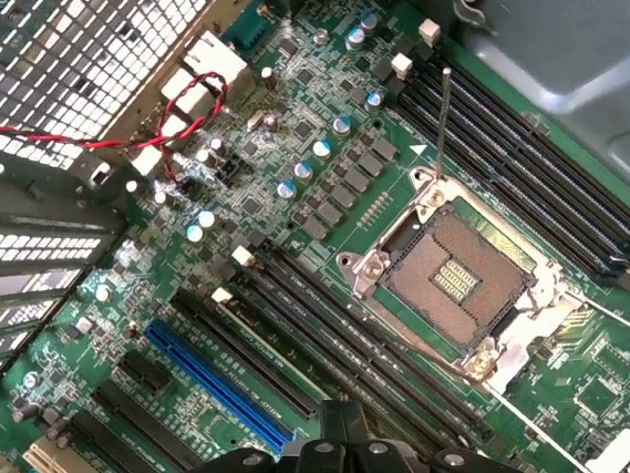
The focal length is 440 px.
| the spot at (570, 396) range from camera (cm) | 21.5 |
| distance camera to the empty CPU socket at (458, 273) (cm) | 21.7 |
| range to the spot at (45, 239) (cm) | 16.6 |
